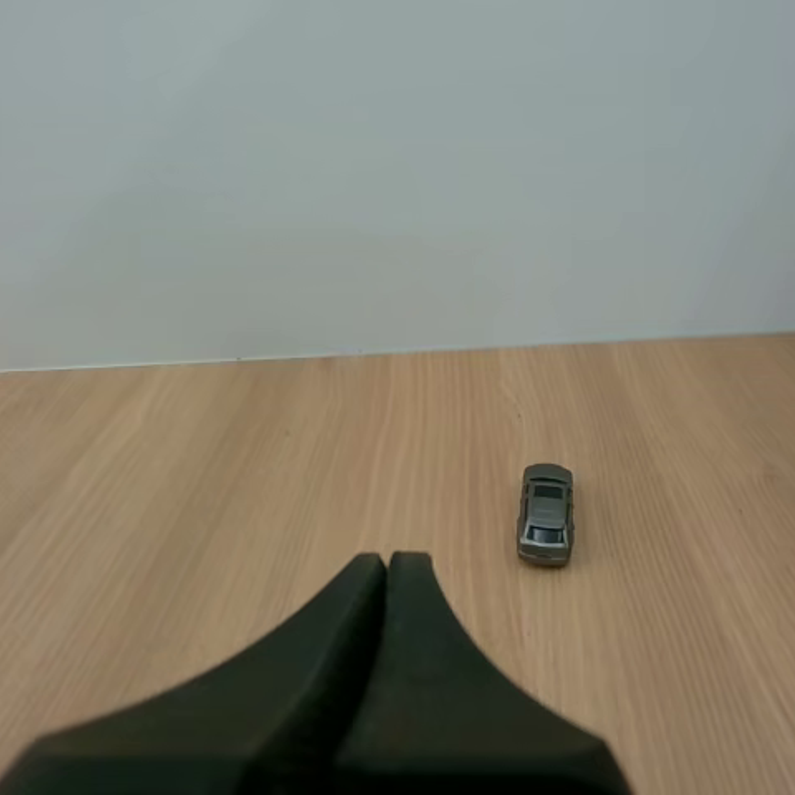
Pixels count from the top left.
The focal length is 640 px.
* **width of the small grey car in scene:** 0.025 meters
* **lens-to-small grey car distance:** 0.294 meters
